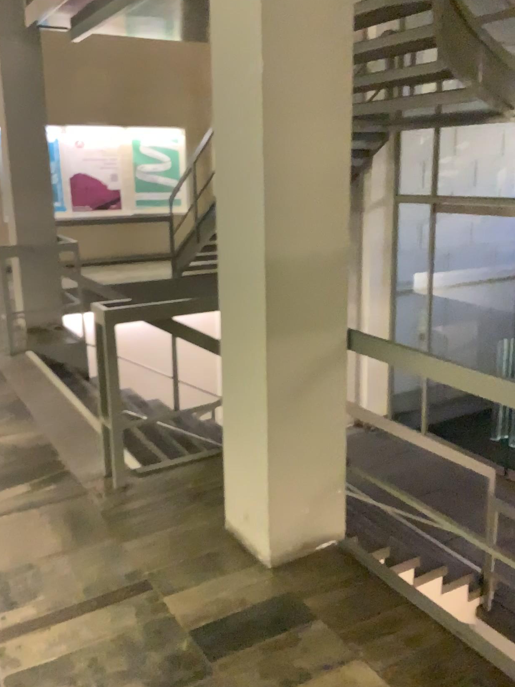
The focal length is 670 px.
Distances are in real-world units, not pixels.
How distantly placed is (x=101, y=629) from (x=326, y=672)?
767 mm

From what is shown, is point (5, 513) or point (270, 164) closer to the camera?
point (270, 164)

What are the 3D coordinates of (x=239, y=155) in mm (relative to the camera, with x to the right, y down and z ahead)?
(-67, -685, 2399)

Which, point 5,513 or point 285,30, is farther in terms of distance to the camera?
point 5,513

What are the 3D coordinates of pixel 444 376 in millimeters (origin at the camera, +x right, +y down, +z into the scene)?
(631, 111, 2237)

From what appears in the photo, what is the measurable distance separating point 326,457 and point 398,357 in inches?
21.4

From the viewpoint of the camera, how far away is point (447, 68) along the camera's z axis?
14.0 feet

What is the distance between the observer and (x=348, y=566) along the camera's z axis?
2.60 meters

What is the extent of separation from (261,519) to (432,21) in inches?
126

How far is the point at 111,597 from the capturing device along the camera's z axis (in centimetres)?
245

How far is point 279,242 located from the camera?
2.34 meters

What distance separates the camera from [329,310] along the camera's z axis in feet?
8.28

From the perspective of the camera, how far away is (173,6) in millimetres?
4202

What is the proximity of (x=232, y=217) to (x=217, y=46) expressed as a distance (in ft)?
2.02

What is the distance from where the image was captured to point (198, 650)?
7.15 feet

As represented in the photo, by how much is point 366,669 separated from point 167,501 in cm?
133

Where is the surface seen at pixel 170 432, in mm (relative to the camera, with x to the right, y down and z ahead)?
(-509, 521, 3928)

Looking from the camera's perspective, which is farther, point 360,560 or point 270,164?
point 360,560

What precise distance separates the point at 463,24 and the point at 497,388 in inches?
121

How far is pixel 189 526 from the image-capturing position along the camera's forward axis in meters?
2.92

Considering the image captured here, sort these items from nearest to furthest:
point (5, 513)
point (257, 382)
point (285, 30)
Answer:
1. point (285, 30)
2. point (257, 382)
3. point (5, 513)

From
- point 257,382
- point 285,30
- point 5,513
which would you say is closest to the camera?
point 285,30

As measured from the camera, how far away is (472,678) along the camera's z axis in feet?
6.65
